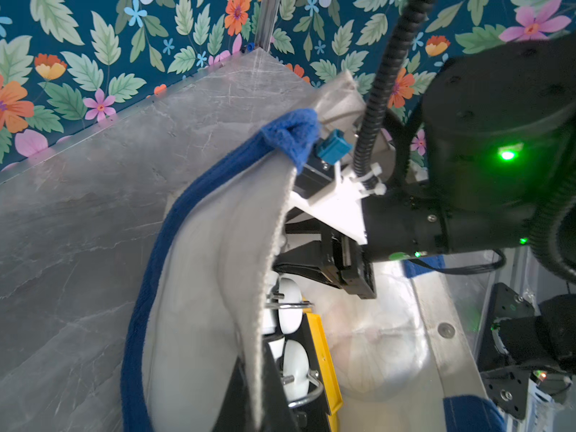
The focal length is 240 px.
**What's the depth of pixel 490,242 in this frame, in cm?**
Roughly 16.9 cm

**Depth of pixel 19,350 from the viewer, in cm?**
Roughly 23.8 cm

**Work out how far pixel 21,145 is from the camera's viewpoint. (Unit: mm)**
Roughly 334 mm

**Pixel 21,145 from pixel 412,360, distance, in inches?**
Roughly 23.8 in

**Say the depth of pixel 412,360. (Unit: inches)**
Roughly 10.3 in

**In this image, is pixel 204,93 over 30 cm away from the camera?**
Yes

